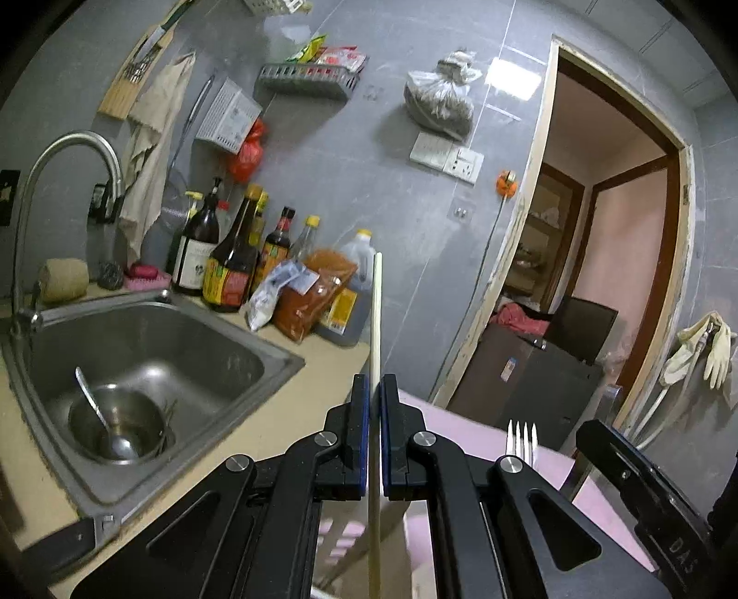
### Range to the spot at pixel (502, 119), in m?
About 0.568 m from the camera.

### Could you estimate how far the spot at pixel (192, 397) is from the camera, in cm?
About 44.2 cm from the camera.

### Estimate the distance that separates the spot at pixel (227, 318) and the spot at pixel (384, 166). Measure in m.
They're about 0.506 m apart.

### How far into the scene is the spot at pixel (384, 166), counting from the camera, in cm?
Approximately 63.3 cm.

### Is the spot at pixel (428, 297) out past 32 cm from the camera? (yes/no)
Yes.

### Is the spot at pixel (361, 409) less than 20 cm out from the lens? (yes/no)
Yes.

